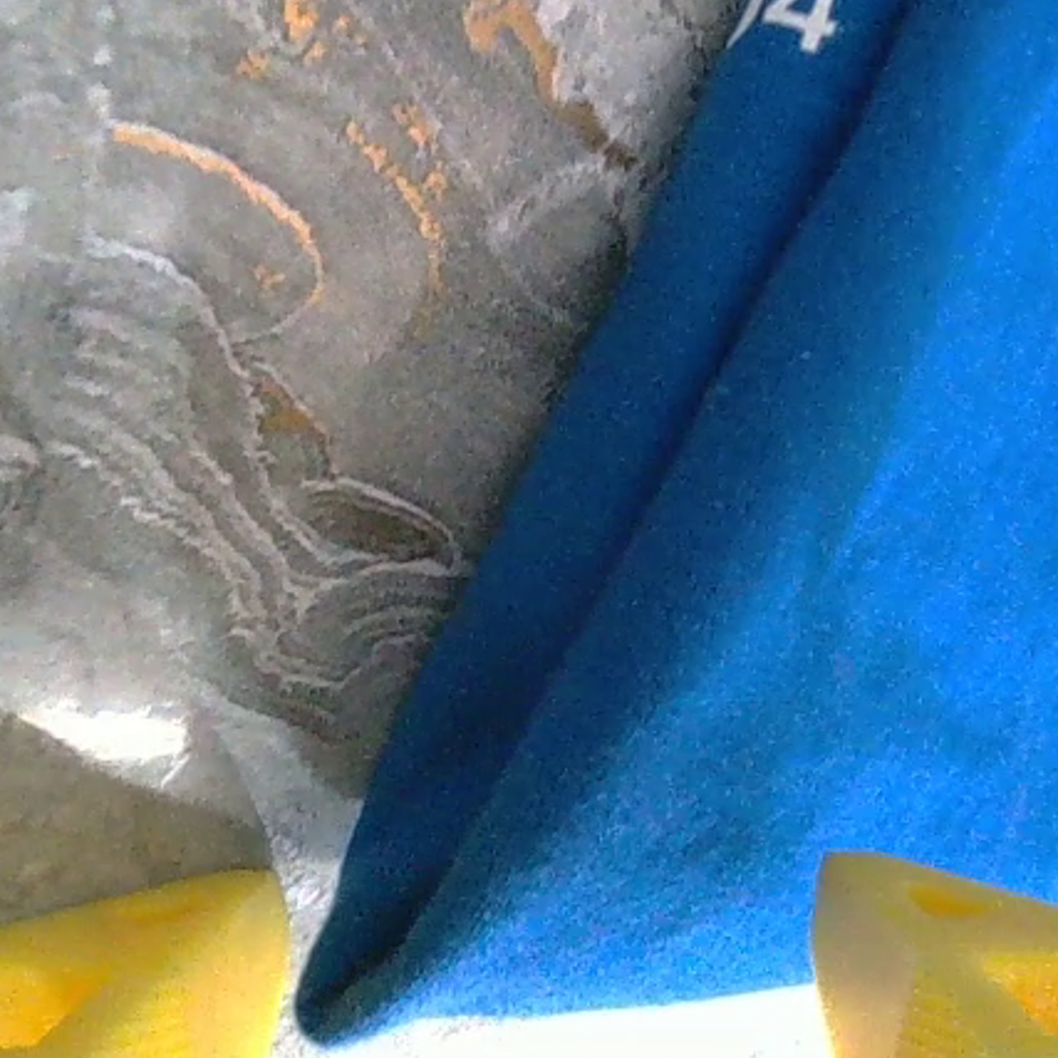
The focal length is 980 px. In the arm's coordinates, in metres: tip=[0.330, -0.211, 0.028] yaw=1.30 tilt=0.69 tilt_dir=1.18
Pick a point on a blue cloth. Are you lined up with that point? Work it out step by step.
Blue cloth: pixel (868, 293)
Spot straight below the gripper: (543, 907)
Error right in the picture ≈ 0.028 m
Error up in the picture ≈ 0.056 m
Picture right, in the arm's axes = (cos(yaw), sin(yaw)) = (cos(1.30), sin(1.30)) = (0.267, 0.964)
Picture up, in the arm's axes = (-sin(yaw), cos(yaw)) = (-0.964, 0.267)
Move = error right × picture right + error up × picture up = 0.028 × (0.267, 0.964) + 0.056 × (-0.964, 0.267) = (-0.047, 0.042) m
New position = tip + move = (0.330, -0.211) + (-0.047, 0.042) = (0.283, -0.169) m
Length of the move = √((-0.047)² + 0.042²) = 0.063 m
Lined up (within 0.02 m)? 0.063 ≥ 0.02, so no
